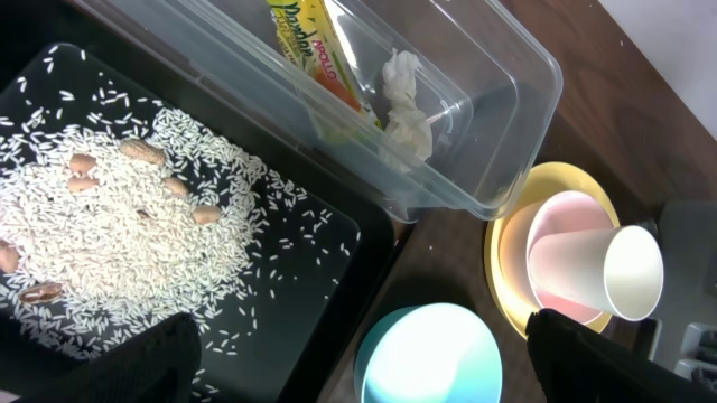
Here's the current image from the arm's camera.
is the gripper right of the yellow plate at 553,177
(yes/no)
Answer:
no
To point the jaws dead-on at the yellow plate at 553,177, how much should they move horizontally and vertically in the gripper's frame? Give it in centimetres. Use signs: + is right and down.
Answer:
(19.6, 6.7)
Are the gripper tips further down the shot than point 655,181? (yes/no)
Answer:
yes
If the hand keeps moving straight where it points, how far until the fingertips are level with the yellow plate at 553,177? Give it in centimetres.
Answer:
27.2
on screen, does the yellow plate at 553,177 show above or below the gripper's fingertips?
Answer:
above
